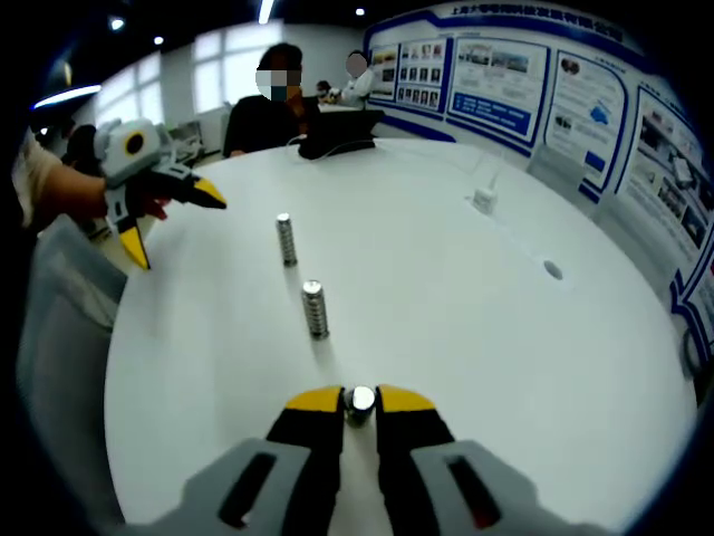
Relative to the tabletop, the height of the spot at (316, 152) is 0.7 inches.
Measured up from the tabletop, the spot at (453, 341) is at 0.0 inches.
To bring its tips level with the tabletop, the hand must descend 1.4 inches.
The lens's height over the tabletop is 6.6 inches.
